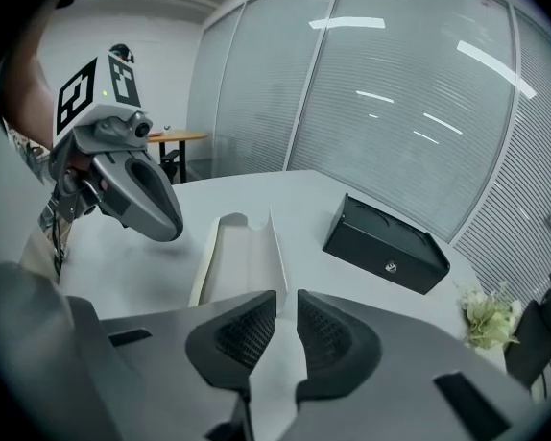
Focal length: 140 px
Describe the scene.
A gripper with dark ridged fingertips points over a white table holding an open pale tray-like object, a black box with a lock, and some pale flowers. Another grey gripper with black-and-white markers is held at the left. Behind the table are glass partitions with blinds and a wooden-topped table.
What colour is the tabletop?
The tabletop is white.
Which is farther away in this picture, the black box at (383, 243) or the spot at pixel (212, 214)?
The spot at pixel (212, 214) is further.
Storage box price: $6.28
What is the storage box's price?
$6.28
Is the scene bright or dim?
Fairly bright, indoor lighting
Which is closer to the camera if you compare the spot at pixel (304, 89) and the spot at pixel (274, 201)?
Looks like the spot at pixel (274, 201).
